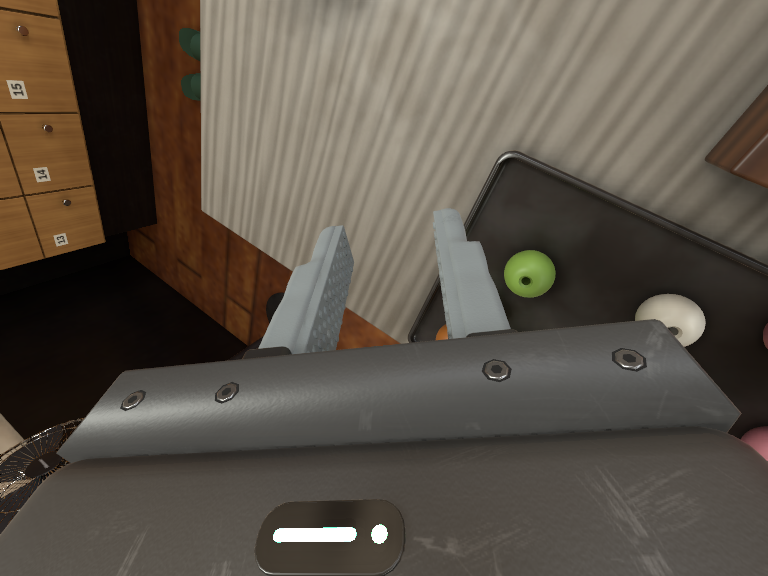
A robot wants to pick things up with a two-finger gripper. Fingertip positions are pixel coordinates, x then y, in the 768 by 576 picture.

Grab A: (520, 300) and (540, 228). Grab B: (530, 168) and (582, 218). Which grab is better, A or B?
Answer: A

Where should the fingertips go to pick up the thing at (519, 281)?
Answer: [[495, 254], [572, 280]]

